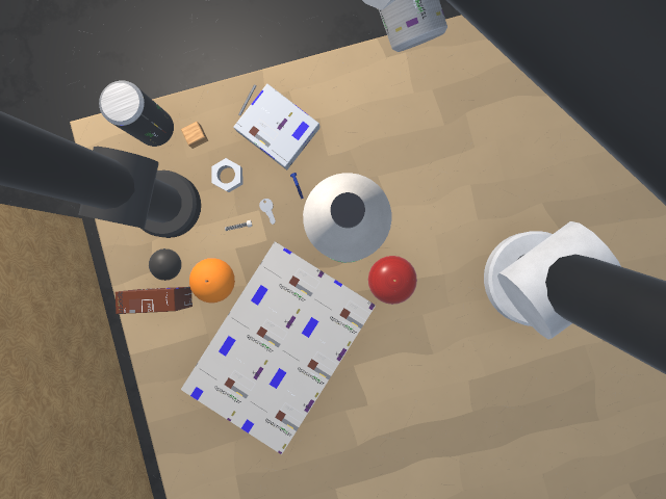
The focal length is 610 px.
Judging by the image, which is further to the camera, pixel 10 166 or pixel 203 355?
pixel 203 355

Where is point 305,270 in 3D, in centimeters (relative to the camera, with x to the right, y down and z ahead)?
(-3.7, 2.9, 81.6)

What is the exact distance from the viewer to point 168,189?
0.753 m

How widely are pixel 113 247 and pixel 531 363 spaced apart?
59.3 cm

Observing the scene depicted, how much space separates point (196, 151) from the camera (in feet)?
2.762

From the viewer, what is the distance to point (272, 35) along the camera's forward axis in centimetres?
162.3

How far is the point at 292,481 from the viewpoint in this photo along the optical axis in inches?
32.55

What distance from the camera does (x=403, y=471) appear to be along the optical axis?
824 millimetres

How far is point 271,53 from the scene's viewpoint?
1622 mm

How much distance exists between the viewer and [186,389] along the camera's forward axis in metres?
0.814

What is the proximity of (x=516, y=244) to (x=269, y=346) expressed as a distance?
353mm

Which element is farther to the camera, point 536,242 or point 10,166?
point 536,242

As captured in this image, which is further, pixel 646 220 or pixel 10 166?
pixel 646 220

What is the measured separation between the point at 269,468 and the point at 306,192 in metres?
0.380

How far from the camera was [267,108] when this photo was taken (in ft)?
2.665

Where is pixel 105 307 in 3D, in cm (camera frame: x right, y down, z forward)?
(-60.2, 15.3, 161.1)

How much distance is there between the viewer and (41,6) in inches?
64.46

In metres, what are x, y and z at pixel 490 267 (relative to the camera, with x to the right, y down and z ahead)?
(0.207, 0.024, 0.798)

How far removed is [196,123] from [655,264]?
0.650 meters

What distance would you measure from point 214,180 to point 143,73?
37.70 inches

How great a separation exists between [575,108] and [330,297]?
56.4cm
